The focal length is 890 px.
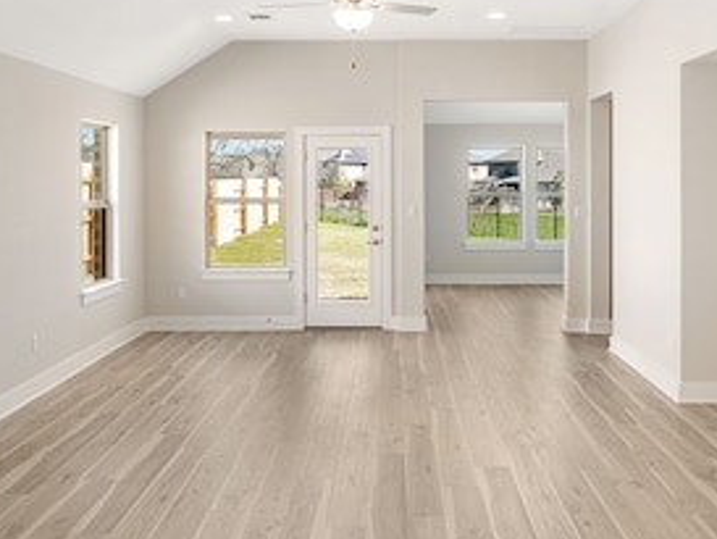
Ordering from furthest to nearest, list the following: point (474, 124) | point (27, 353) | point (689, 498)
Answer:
point (474, 124) → point (27, 353) → point (689, 498)

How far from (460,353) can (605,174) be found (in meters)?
2.37

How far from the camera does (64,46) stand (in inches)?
244

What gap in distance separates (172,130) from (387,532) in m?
6.21

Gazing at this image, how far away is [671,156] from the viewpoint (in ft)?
19.7

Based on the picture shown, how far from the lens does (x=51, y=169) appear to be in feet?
21.5

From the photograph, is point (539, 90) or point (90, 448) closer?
point (90, 448)

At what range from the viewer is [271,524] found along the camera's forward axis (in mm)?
3881

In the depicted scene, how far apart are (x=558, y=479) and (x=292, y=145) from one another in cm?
550

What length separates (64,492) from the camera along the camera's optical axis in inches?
170

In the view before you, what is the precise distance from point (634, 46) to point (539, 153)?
6.66 metres

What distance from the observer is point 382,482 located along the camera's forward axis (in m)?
4.41

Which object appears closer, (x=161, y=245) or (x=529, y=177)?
(x=161, y=245)

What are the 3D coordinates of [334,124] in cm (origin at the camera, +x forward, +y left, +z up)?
(907, 23, 148)

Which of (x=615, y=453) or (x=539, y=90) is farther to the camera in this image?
(x=539, y=90)

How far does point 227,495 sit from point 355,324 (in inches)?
203

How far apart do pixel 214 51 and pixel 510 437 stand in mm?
5358

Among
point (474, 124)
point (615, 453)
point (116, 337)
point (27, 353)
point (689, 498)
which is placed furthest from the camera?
point (474, 124)

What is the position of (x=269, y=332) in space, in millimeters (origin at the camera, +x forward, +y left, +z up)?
(9126, 891, -627)

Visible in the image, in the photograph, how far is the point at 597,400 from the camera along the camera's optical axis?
604 centimetres

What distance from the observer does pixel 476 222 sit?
13710mm

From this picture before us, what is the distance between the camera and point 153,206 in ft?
30.1

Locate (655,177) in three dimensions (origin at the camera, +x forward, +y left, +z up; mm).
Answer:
(6425, -2172, 675)
